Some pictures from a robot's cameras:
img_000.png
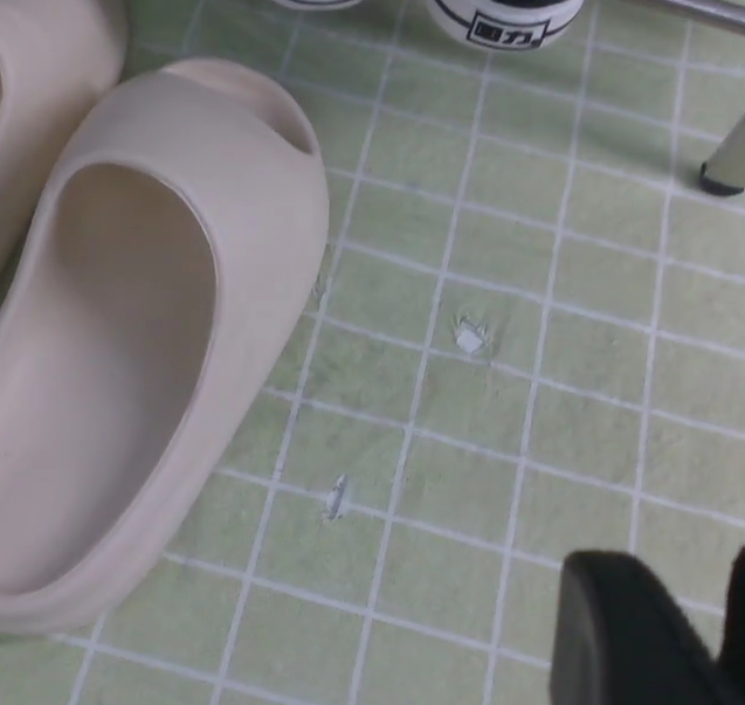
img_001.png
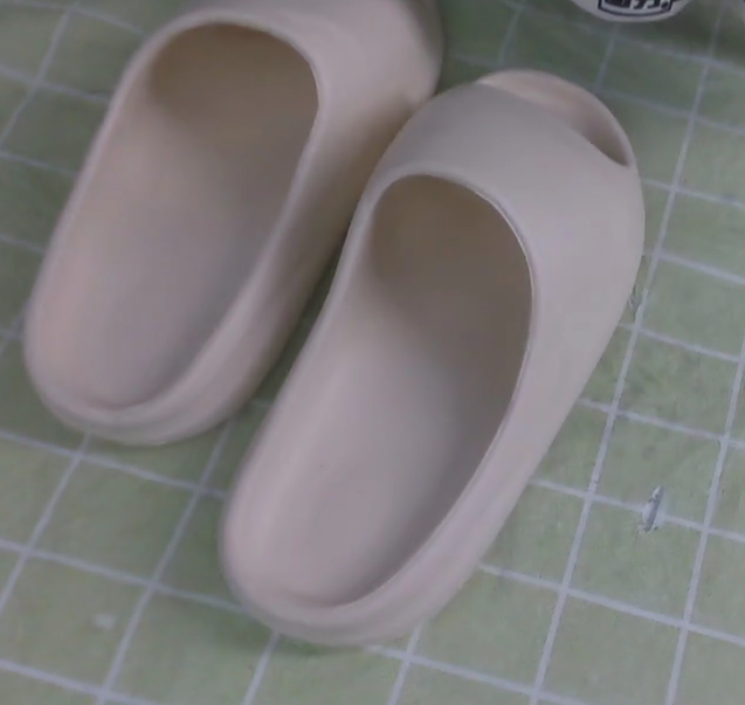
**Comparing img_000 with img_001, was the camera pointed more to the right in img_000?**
Yes.

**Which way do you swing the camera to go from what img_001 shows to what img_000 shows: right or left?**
Right.

